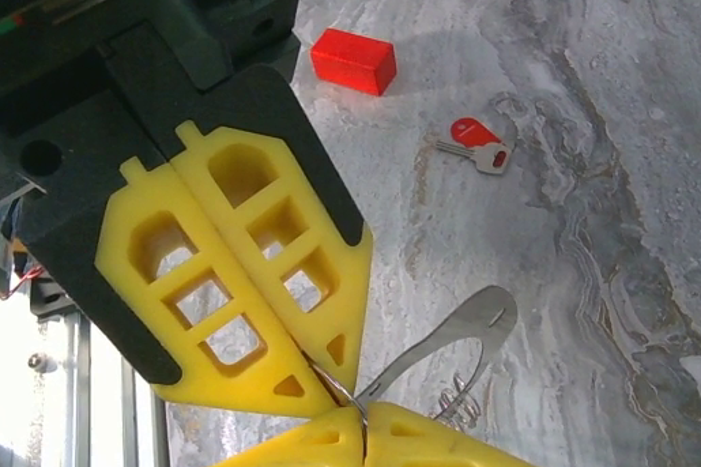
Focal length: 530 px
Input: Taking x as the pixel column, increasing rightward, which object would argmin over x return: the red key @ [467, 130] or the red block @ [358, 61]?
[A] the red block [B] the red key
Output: A
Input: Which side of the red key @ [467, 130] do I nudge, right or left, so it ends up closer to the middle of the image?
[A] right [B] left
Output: A
